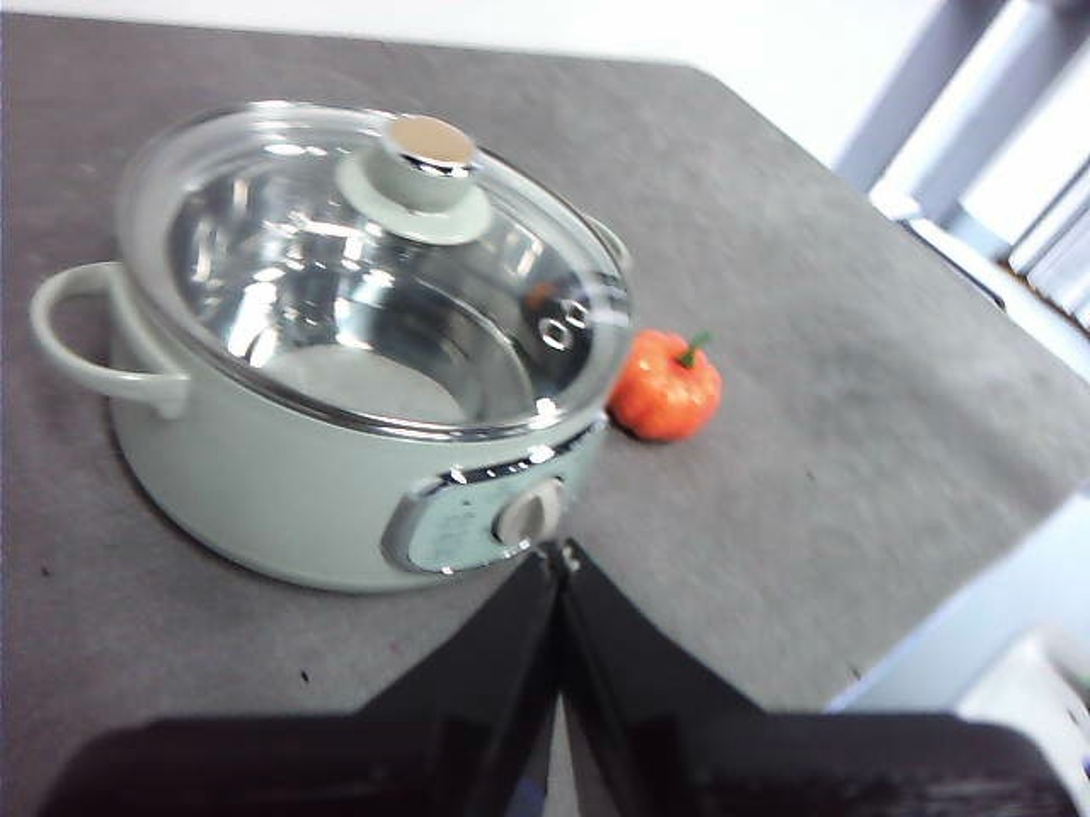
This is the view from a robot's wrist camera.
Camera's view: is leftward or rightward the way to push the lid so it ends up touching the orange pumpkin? rightward
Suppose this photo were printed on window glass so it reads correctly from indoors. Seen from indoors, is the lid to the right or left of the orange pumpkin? left
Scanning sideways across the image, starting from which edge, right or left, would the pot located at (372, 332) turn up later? right
